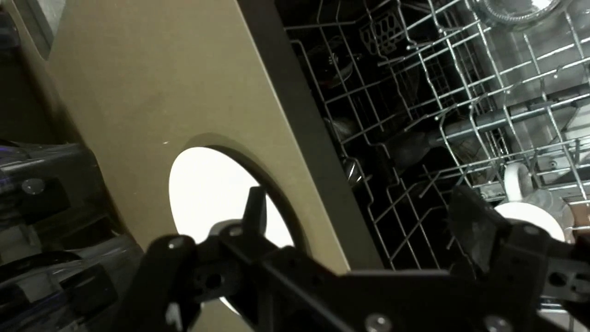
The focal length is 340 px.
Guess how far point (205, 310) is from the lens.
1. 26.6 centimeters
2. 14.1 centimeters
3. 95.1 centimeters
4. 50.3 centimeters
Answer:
4.
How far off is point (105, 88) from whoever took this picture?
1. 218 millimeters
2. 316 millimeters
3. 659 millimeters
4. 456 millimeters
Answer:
4.
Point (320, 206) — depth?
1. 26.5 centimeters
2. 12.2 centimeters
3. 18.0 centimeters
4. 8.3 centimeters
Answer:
1.
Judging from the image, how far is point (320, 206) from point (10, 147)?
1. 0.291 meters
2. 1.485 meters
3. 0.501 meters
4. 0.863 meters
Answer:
3.
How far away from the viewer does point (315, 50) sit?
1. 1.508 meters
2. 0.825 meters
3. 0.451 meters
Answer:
3.
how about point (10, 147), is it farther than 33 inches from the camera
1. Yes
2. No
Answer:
2.
